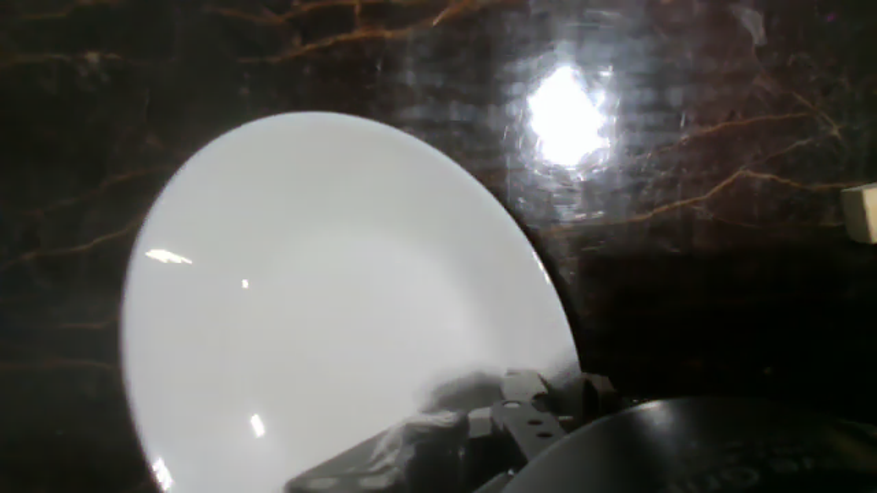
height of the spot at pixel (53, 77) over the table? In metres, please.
approx. 0.000 m

